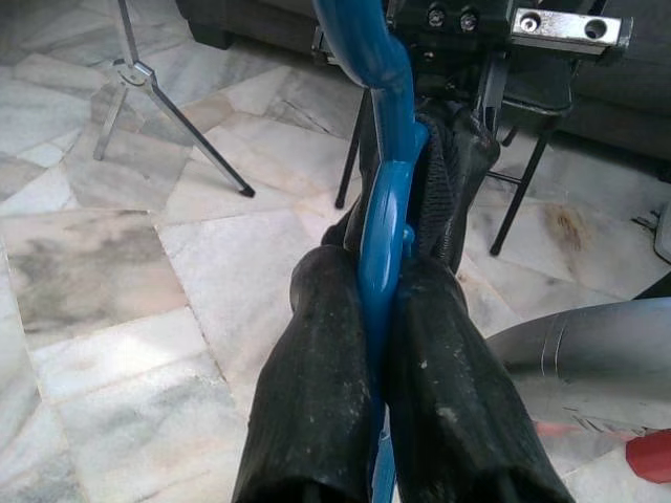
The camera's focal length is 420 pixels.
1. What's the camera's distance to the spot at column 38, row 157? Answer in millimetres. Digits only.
1103
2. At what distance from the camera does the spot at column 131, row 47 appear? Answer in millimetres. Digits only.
831
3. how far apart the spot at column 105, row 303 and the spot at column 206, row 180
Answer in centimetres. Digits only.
39.9
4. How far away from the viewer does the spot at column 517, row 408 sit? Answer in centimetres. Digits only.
6.0
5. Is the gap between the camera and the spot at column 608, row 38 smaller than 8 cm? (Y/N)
N
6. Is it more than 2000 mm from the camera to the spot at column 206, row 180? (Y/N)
N
